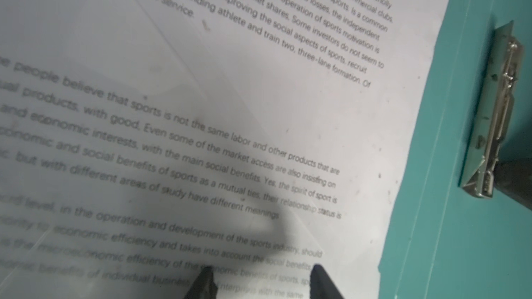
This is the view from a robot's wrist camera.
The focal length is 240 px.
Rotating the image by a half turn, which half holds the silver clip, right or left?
left
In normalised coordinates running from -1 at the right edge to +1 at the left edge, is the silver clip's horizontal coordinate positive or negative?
negative
